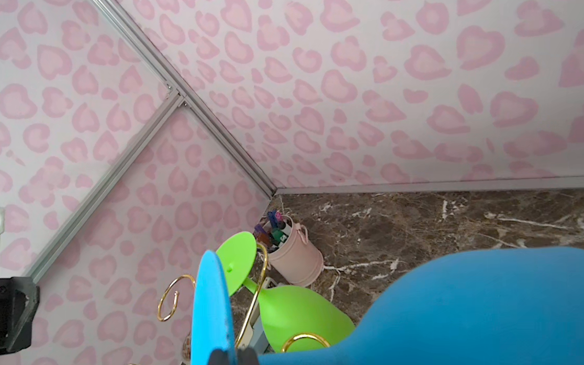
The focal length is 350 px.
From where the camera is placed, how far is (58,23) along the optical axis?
691 millimetres

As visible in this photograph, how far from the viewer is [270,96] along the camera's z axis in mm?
784

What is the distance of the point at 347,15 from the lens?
57.3cm

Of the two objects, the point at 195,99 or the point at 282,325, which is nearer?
the point at 282,325

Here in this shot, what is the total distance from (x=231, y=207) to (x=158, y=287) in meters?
0.289

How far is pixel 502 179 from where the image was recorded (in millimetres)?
677

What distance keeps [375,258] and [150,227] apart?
52.5 centimetres

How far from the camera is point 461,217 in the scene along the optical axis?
2.169ft

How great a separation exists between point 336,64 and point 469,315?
564mm

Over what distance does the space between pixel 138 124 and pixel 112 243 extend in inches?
10.91

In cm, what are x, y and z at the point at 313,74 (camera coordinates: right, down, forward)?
(3.6, -19.6, 69.1)

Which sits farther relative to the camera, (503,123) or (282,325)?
(503,123)

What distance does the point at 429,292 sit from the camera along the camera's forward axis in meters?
0.148

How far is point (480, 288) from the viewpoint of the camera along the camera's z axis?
14.7cm

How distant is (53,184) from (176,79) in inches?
14.91

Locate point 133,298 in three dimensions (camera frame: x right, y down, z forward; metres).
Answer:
(-0.388, 0.263, 0.805)

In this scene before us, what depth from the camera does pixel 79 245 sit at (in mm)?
721

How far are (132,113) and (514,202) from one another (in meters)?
0.779

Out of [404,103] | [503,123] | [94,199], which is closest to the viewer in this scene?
[503,123]

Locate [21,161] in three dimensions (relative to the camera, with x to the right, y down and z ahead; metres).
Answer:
(-0.565, -0.041, 0.641)

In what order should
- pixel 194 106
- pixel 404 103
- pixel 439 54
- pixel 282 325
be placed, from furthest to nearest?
pixel 194 106 > pixel 404 103 > pixel 439 54 > pixel 282 325

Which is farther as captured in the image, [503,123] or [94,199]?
[94,199]

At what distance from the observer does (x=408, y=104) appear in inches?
25.72
